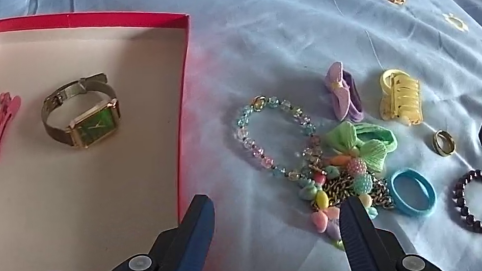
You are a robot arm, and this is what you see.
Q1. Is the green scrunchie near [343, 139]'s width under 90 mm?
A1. yes

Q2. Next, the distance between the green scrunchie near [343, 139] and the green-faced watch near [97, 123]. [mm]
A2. 163

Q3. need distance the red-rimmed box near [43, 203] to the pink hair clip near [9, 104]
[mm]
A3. 84

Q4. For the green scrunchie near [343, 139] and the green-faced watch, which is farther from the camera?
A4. green scrunchie

